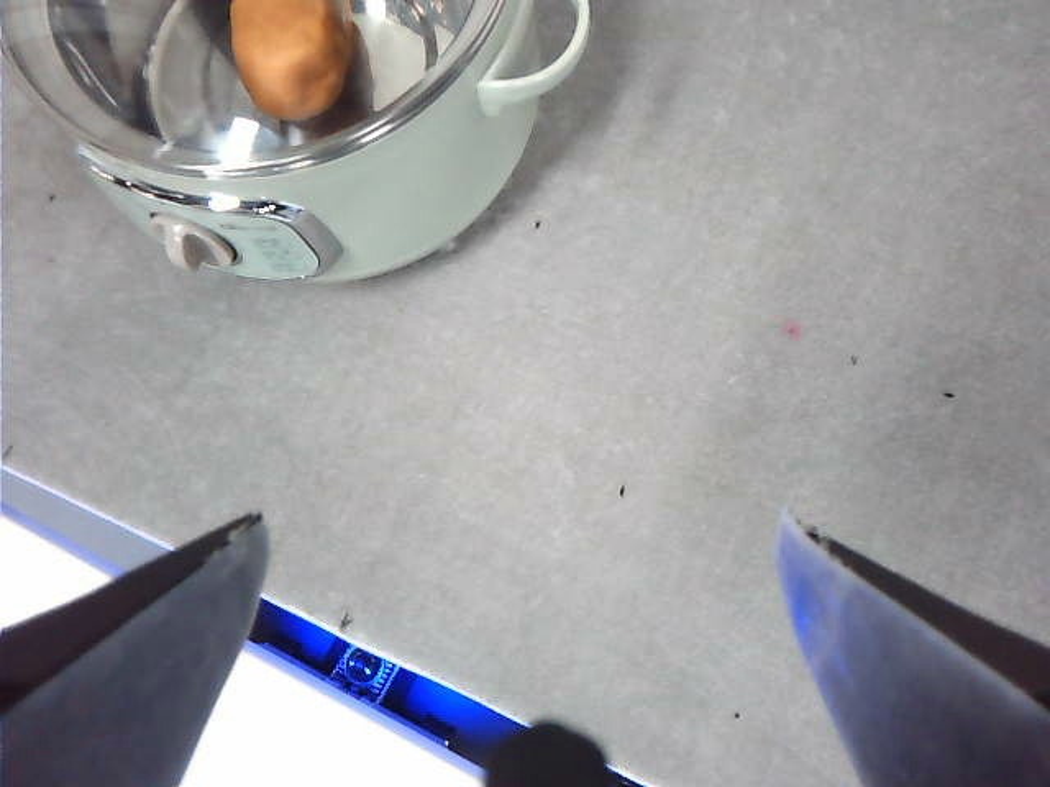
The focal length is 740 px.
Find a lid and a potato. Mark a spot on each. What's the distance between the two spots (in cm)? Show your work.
Lid: pixel (143, 81), depth ≈ 38.7 cm
Potato: pixel (292, 45), depth ≈ 35.5 cm
Offset across the image ≈ 8.8 cm
Depth offset = 38.7 − 35.5 = 3.2 cm
Straight-line distance = √(offset across the image² + depth offset²) = √(8.8² + 3.2²) = 9.4 cm
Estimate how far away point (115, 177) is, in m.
0.329
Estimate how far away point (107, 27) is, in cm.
37.6
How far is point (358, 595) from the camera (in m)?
0.399
